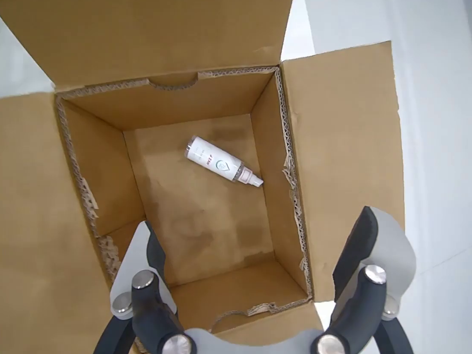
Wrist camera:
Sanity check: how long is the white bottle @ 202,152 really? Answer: 13.7 centimeters
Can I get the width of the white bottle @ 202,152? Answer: 3.7 centimeters
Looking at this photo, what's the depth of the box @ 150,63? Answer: 19.3 centimeters
